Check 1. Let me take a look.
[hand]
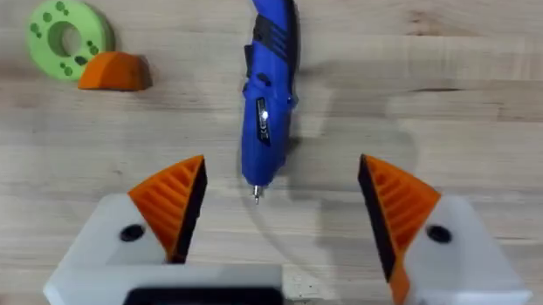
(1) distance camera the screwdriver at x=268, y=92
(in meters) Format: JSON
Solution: {"answer_m": 0.325}
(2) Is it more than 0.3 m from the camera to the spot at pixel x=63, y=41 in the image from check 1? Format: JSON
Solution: {"answer": true}
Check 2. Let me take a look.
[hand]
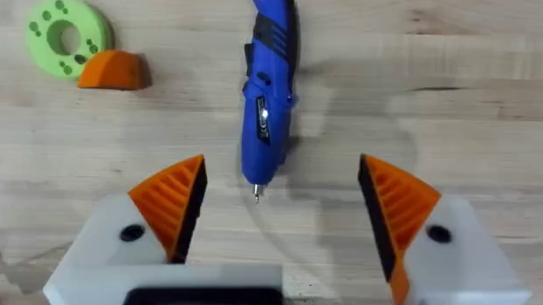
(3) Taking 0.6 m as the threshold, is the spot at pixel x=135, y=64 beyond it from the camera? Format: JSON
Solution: {"answer": false}
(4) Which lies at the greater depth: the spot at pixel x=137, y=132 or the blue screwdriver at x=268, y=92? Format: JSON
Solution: {"answer": "spot at pixel x=137, y=132"}
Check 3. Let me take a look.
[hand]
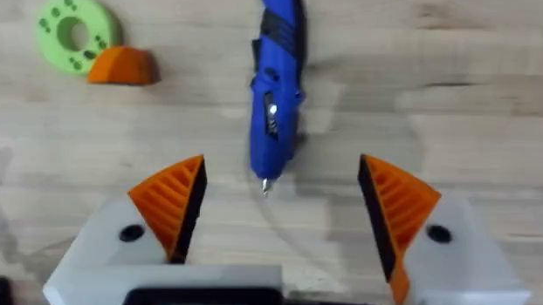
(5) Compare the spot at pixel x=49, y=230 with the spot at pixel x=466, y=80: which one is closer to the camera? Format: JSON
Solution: {"answer": "spot at pixel x=466, y=80"}
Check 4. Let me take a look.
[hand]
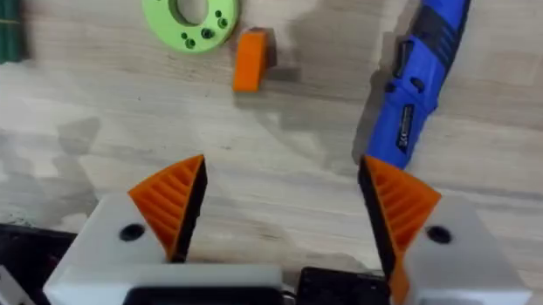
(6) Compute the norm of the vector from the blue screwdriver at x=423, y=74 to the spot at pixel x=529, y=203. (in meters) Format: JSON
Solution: {"answer_m": 0.243}
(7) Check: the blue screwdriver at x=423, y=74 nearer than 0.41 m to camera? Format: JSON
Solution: {"answer": true}
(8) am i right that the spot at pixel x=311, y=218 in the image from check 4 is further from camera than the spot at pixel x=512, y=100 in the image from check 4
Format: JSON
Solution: {"answer": true}
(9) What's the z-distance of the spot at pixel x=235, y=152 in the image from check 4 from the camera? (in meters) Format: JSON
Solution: {"answer_m": 0.383}
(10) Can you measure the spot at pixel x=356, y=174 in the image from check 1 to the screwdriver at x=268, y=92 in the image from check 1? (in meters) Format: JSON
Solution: {"answer_m": 0.143}
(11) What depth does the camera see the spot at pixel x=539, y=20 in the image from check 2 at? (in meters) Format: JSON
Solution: {"answer_m": 0.334}
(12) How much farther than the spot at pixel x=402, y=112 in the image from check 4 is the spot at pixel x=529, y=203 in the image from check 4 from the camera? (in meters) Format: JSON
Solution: {"answer_m": 0.083}
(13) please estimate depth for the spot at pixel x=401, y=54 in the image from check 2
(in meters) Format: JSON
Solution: {"answer_m": 0.349}
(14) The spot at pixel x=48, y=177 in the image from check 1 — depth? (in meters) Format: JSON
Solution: {"answer_m": 0.401}
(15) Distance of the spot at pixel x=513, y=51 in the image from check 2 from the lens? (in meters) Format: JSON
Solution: {"answer_m": 0.341}
